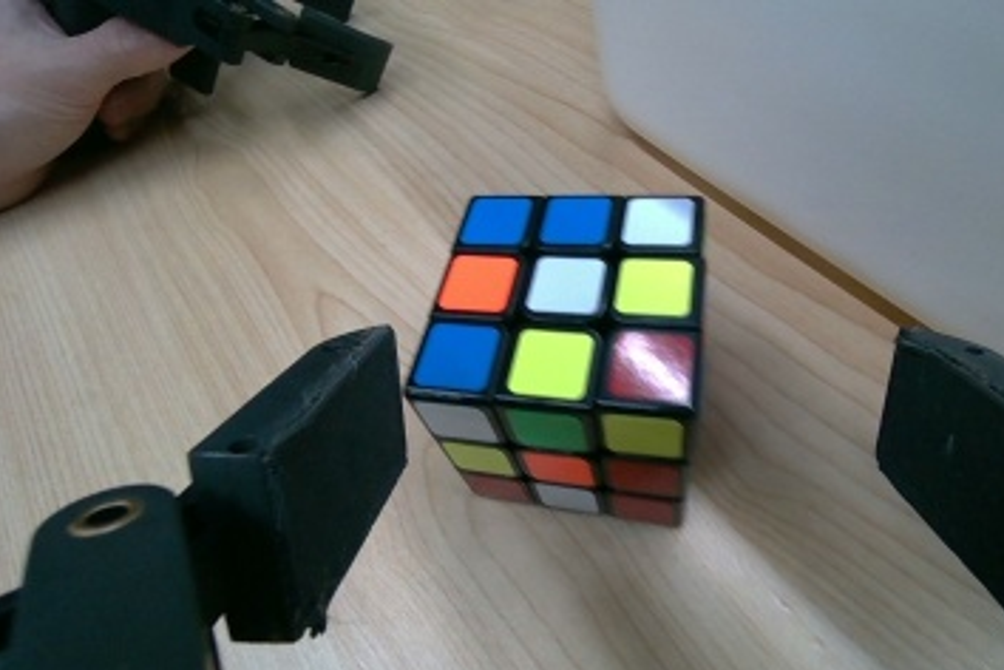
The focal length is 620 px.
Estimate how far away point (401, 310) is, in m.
0.20
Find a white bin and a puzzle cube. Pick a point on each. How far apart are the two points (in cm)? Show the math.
White bin: at (897, 157), depth ~ 13.6 cm
Puzzle cube: at (565, 353), depth ~ 11.9 cm
Offset in the image plane ~ 8.5 cm
Depth offset = 13.6 - 11.9 = 1.7 cm
Distance = sqrt(offset in the image plane**2 + depth offset**2) = sqrt(8.5**2 + 1.7**2) = 8.7 cm
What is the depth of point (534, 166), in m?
0.24
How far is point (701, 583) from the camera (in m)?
0.15
